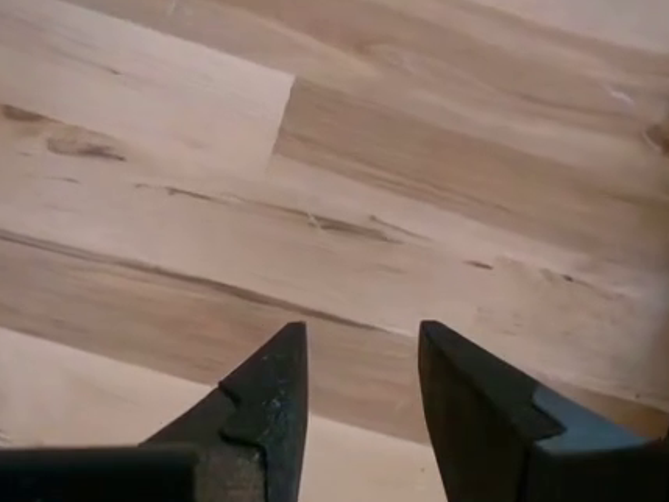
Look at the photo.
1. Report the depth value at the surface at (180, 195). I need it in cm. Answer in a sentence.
The surface at (180, 195) has a depth from the camera of 20.3 cm.
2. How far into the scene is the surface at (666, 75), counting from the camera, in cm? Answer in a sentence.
The distance between the lens and the surface at (666, 75) is 21.2 cm.
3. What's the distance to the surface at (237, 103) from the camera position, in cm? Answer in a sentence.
From where the picture was taken, the surface at (237, 103) is about 20.1 cm away.
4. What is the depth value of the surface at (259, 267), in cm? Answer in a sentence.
In camera coordinates, the surface at (259, 267) has a depth of 20.9 cm.
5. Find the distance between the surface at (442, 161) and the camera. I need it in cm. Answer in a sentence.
Measured from the camera, the surface at (442, 161) is 21.0 cm away.
